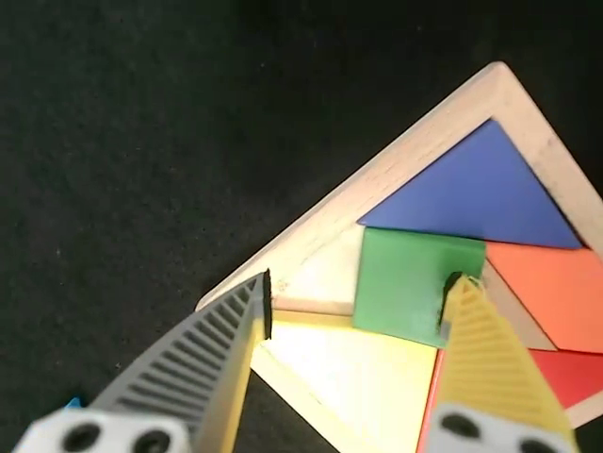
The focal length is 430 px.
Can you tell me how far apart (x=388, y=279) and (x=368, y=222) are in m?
0.02

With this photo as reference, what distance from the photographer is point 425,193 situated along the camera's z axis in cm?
12.4

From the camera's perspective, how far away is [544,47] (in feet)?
0.38

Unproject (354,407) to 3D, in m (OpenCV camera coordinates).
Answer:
(0.023, 0.067, 0.155)

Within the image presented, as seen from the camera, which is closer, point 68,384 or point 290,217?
point 290,217

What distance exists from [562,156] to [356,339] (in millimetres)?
82

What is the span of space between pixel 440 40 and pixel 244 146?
61 millimetres

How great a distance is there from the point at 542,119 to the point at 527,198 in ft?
0.07

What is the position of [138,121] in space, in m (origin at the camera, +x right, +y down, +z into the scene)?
(-0.045, -0.029, 0.127)

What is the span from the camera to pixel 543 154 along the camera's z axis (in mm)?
119

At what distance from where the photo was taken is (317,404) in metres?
0.16

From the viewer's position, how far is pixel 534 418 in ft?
0.25

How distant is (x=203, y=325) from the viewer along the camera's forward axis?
0.330 feet

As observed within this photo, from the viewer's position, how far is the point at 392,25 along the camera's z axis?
11.4cm

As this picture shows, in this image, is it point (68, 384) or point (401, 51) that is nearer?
point (401, 51)

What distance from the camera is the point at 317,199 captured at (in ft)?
0.44

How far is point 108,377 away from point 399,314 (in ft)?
0.36

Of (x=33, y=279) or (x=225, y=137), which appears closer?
(x=225, y=137)

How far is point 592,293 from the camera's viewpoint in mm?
131

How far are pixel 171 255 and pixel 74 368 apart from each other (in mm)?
63

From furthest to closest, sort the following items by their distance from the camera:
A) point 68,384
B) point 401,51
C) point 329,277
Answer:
point 68,384
point 329,277
point 401,51

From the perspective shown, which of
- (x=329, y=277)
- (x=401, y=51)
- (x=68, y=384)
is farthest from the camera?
(x=68, y=384)

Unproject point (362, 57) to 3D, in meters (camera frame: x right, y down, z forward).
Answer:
(0.019, -0.045, 0.118)
